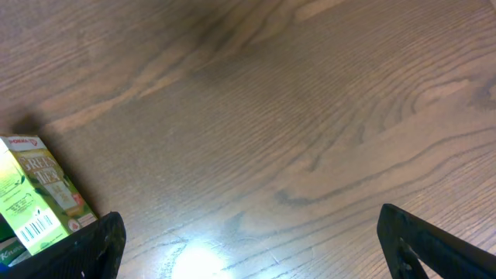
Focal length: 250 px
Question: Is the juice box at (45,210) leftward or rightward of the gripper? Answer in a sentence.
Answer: I'd say left.

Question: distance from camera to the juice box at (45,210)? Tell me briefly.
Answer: Estimated at 23.5 centimeters.

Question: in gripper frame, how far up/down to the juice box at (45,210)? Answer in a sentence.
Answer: Move 8.9 centimeters down.

